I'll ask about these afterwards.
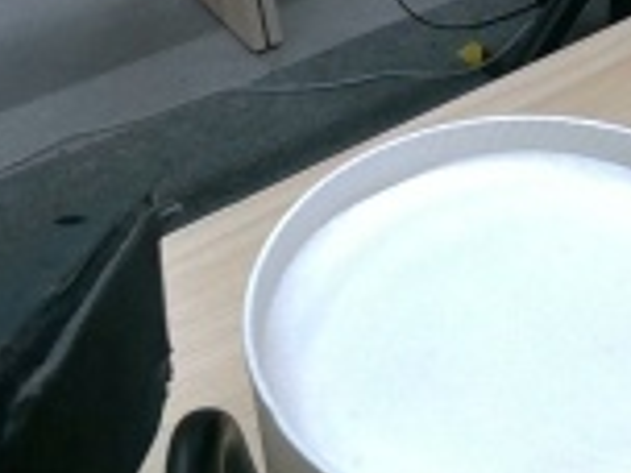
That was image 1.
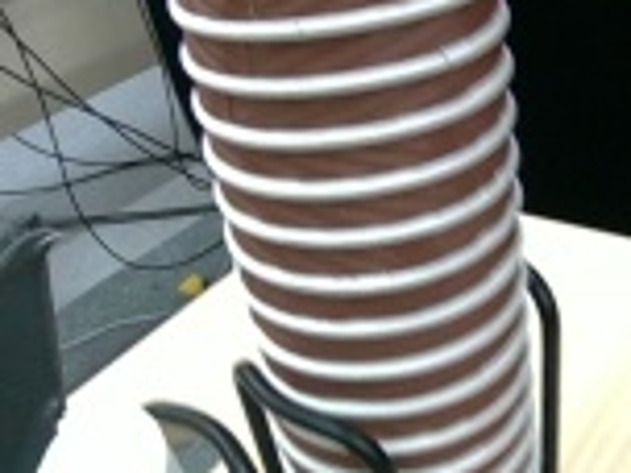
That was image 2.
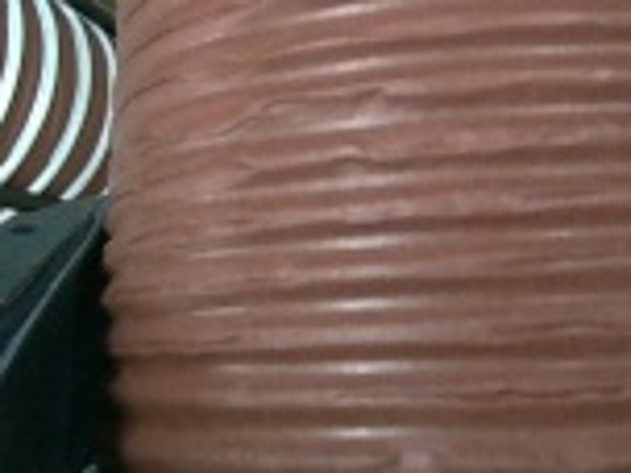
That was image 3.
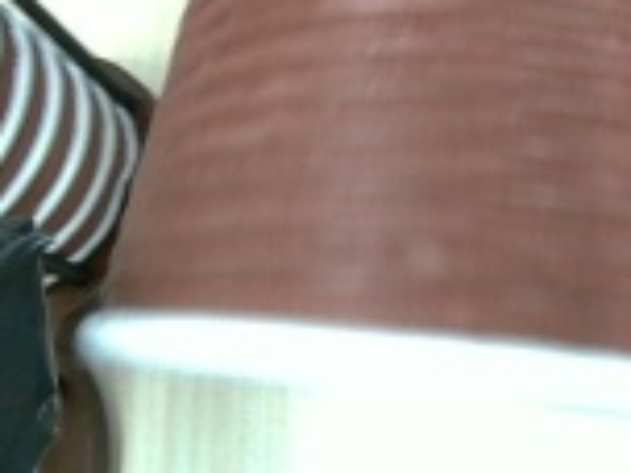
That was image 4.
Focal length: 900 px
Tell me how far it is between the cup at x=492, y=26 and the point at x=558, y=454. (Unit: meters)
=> 0.20 metres
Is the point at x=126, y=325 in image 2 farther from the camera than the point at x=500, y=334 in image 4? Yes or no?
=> Yes
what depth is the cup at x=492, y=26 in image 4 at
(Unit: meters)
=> 0.07 metres
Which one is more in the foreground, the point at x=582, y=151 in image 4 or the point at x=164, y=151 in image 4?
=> The point at x=582, y=151 in image 4
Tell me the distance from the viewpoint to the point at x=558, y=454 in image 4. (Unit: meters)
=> 0.25 metres
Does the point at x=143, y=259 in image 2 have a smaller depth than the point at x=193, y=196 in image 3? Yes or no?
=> No
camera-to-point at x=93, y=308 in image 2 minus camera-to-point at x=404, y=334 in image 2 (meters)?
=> 1.46 metres
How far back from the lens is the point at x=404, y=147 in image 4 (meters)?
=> 0.07 metres
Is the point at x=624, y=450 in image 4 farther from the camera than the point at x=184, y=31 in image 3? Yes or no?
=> Yes
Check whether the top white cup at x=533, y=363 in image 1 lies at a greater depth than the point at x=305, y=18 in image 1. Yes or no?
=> No
